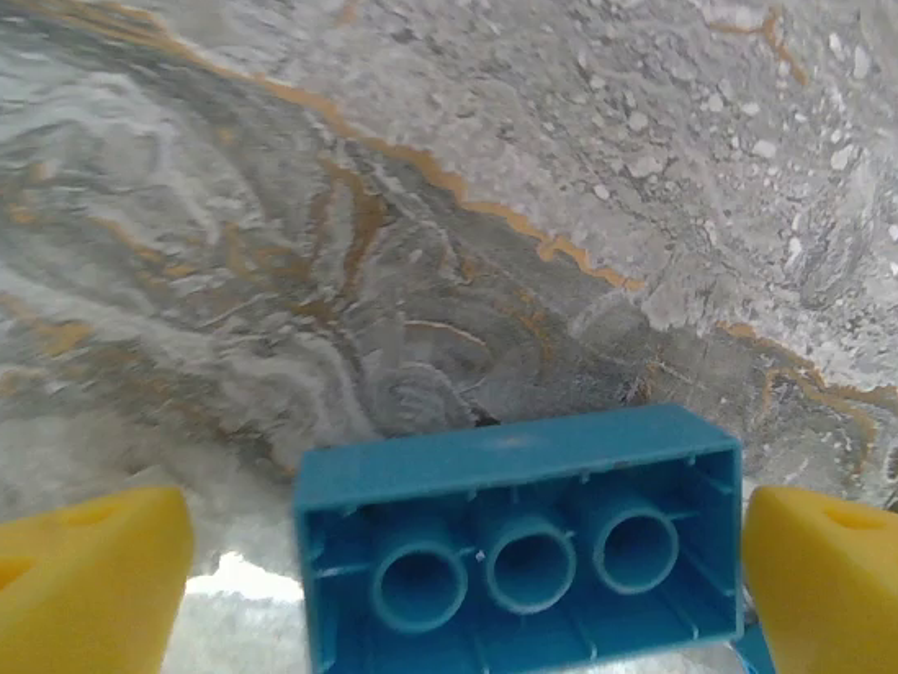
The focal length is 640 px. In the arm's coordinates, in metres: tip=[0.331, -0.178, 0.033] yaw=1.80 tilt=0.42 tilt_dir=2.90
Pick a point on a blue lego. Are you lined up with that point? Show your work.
Blue lego: at (563, 542)
Spot straight below the gripper: (465, 523)
Offset right in the picture ≈ 0.013 m
Offset up in the picture ≈ -0.001 m
Picture right, in the arm's axes = (cos(yaw), sin(yaw)) = (cos(1.80), sin(1.80)) = (-0.227, 0.974)
Picture up, in the arm's axes = (-sin(yaw), cos(yaw)) = (-0.974, -0.227)
Move = offset right × picture right + offset up × picture up = 0.013 × (-0.227, 0.974) + (-0.001) × (-0.974, -0.227) = (-0.002, 0.013) m
Target = tip + move = (0.331, -0.178) + (-0.002, 0.013) = (0.329, -0.165) m
Distance to move = √((-0.002)² + 0.013²) = 0.013 m
Lined up (within 0.02 m)? 0.013 < 0.02, so yes
